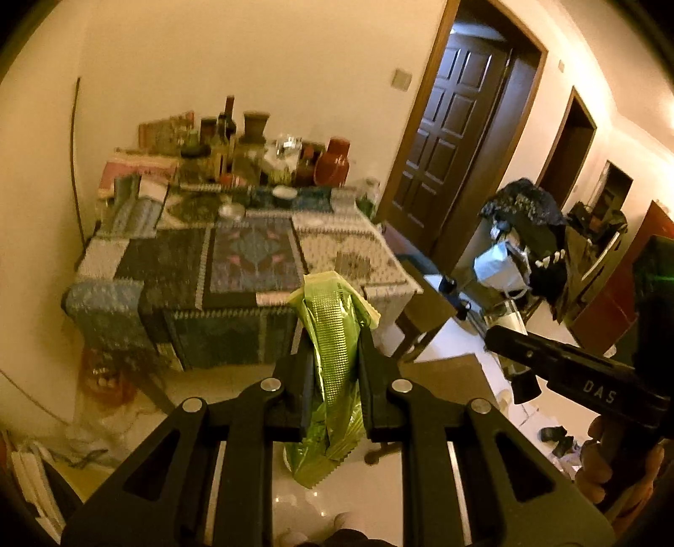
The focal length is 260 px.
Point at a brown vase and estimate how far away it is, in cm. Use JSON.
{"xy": [331, 171], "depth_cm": 72.7}
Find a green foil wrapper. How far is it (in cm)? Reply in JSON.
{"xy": [331, 308], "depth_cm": 11.0}
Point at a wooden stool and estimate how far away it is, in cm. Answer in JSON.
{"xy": [429, 310], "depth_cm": 92.9}
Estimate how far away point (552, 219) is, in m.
1.25
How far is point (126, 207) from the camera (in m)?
0.47
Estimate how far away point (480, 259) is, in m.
1.46
